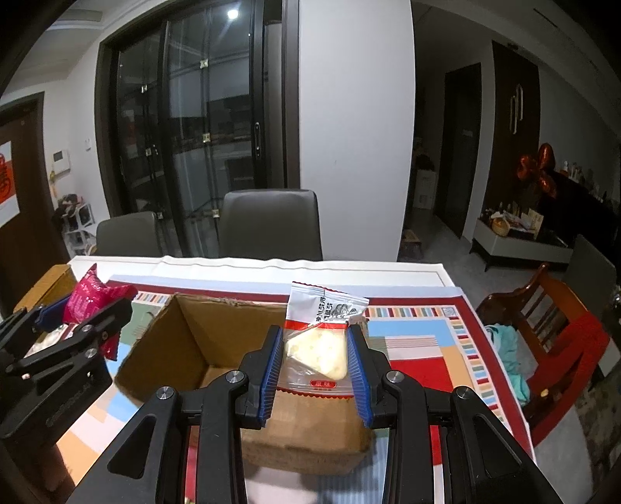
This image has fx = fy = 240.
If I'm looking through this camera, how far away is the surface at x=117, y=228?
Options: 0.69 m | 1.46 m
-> 0.69 m
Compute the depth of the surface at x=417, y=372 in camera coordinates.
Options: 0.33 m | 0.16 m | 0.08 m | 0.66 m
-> 0.33 m
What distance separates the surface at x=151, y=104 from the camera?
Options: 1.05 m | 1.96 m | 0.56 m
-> 1.05 m
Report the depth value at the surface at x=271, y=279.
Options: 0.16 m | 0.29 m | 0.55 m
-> 0.55 m
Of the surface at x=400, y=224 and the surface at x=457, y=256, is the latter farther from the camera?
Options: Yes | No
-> Yes
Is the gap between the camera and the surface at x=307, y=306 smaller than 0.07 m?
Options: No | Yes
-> No
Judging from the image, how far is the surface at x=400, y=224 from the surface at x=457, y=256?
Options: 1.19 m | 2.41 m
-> 1.19 m
